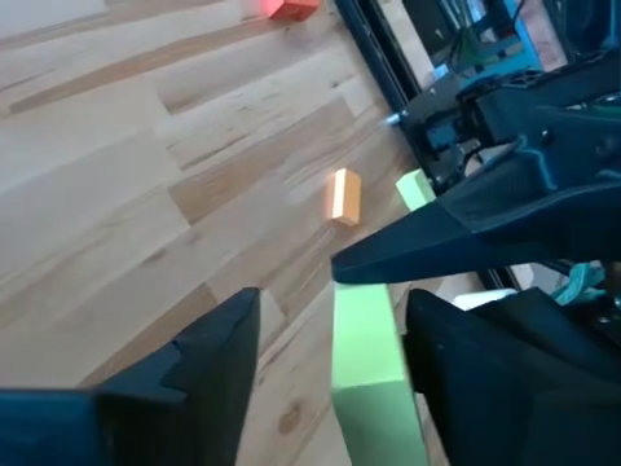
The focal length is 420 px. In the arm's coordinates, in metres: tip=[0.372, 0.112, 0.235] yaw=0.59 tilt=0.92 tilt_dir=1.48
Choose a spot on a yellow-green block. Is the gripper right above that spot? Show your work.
Yellow-green block: at (373, 396)
Going straight down, the gripper lands at: (341, 309)
Gap right in the picture ≈ -0.017 m, after correcting for the viewing angle (in raw pixels, the point is right of the landing spot)
Gap up in the picture ≈ -0.020 m
Picture right, in the arm's axes = (cos(yaw), sin(yaw)) = (cos(0.59), sin(0.59)) = (0.831, 0.556)
Picture up, in the arm's axes = (-sin(yaw), cos(yaw)) = (-0.556, 0.831)
Move = gap right * picture right + gap up * picture up = -0.017 * (0.831, 0.556) + (-0.020) * (-0.556, 0.831) = (-0.003, -0.026) m
New position = tip + move = (0.372, 0.112) + (-0.003, -0.026) = (0.369, 0.086) m
Length of the move = sqrt((-0.003)^2 + (-0.026)^2) = 0.026 m
Lined up (within 0.02 m)? 0.026 >= 0.02, so no
